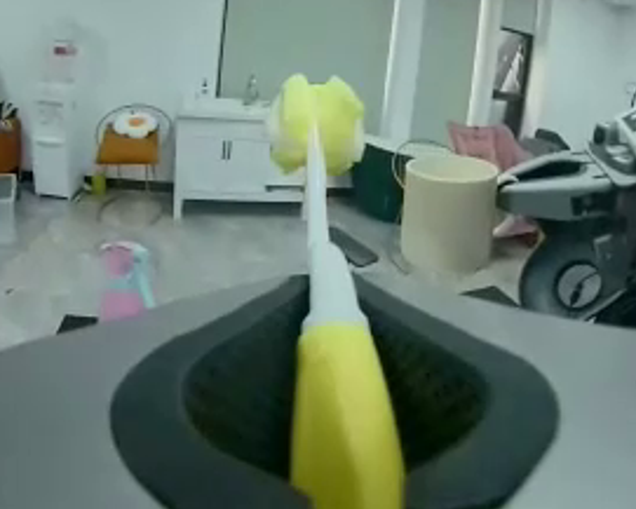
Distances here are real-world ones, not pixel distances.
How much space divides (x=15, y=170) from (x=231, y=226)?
1.828 metres

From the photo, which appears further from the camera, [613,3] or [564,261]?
[613,3]

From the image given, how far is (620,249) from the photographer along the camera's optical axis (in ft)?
0.854

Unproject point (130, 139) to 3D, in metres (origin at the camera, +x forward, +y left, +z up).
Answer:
(2.097, 1.252, 0.676)

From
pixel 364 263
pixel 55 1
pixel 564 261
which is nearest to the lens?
pixel 564 261

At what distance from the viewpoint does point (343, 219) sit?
278.2cm

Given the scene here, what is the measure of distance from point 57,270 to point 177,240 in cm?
72.7

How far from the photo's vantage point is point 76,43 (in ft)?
6.401

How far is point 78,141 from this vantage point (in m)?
2.329

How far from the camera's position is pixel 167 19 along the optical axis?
2132 millimetres

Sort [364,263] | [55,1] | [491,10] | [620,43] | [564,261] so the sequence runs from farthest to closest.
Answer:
1. [620,43]
2. [491,10]
3. [55,1]
4. [364,263]
5. [564,261]

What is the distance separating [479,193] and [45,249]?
2.316 meters

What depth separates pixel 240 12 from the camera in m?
2.302

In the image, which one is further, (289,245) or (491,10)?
(491,10)

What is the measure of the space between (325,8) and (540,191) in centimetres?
293.4

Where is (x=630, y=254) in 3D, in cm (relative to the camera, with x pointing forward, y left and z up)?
(25.7, -26.2, -2.3)

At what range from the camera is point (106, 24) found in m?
2.026

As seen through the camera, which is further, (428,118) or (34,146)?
(428,118)

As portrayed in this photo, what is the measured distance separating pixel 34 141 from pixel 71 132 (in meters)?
0.291

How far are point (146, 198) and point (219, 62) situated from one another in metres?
1.233

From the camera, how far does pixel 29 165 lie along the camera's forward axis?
2415 millimetres

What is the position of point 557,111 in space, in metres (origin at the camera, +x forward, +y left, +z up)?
(3.424, -2.834, 1.444)

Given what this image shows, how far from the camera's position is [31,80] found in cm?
208.7
